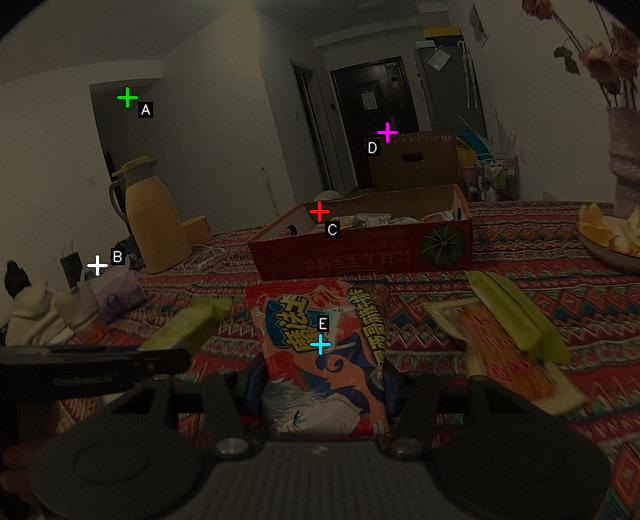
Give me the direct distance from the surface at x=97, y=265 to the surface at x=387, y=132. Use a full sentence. The distance of the surface at x=97, y=265 from the surface at x=387, y=132 is about 14.3 feet.
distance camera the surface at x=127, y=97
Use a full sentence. The surface at x=127, y=97 lies at roughly 9.2 feet from the camera.
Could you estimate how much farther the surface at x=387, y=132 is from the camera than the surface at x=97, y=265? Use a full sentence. Along the optical axis, the surface at x=387, y=132 is offset behind the surface at x=97, y=265 by 6.6 feet.
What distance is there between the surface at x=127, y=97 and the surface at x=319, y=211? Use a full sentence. Going straight from the surface at x=127, y=97 to the surface at x=319, y=211 covers 14.0 feet.
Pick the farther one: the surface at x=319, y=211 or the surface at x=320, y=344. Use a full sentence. Of the surface at x=319, y=211 and the surface at x=320, y=344, the more distant from the viewpoint is the surface at x=319, y=211.
